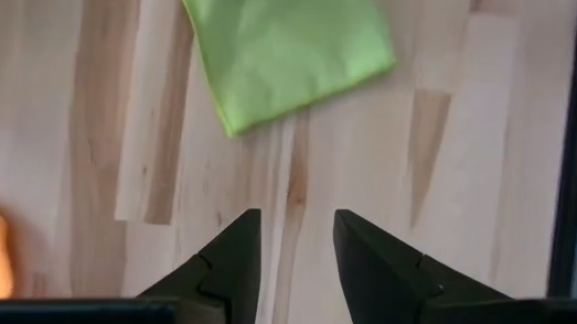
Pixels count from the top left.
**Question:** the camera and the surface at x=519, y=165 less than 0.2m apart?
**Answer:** No

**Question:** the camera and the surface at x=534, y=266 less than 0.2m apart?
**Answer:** No

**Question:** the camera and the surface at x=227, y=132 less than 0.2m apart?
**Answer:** No

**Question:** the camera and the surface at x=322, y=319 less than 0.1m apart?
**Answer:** No

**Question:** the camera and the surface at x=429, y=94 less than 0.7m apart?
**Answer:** Yes

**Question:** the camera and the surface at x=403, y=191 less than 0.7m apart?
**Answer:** Yes

